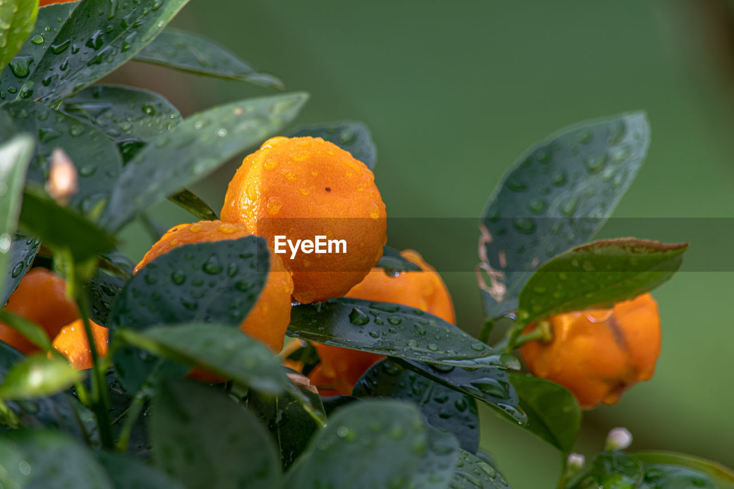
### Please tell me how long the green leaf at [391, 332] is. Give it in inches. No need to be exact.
I'd put the green leaf at [391, 332] at 2 in.

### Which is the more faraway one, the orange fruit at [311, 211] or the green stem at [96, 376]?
The orange fruit, I'd say.

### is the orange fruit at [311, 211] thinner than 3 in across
Yes

